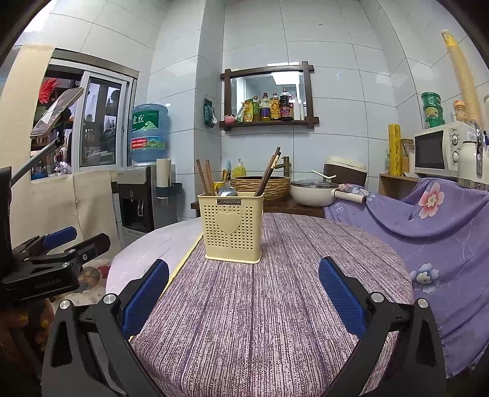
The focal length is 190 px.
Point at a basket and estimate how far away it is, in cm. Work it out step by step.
Pixel: (231, 221)
Opposite edges: (202, 225), (261, 228)
Span in pixels = sqrt((261 - 202)^2 + (228 - 225)^2) = 59 px
Real span ≈ 13.2 cm
Depth = focal length * real span / span in pixels = 190 * 13.2 / 59 = 42.5 cm
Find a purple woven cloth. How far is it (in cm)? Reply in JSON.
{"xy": [229, 328], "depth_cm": 21.9}
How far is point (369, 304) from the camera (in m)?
0.060
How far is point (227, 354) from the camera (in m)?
0.174
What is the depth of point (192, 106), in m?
1.081
